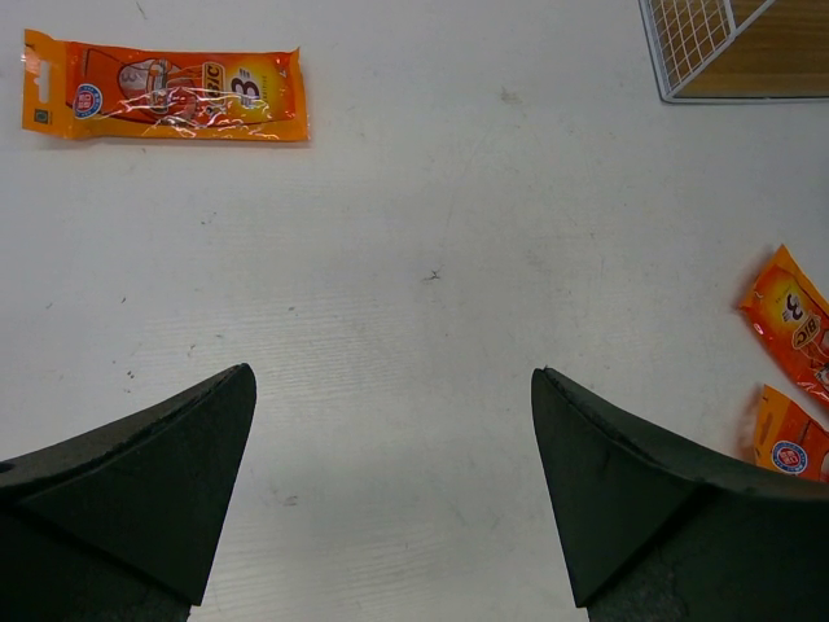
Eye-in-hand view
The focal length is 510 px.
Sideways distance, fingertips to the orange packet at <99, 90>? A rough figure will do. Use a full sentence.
The arm's lateral step to align the jaws with the orange packet at <99, 90> is 21 cm to the left.
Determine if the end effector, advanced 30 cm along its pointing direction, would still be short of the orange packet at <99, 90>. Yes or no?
No.
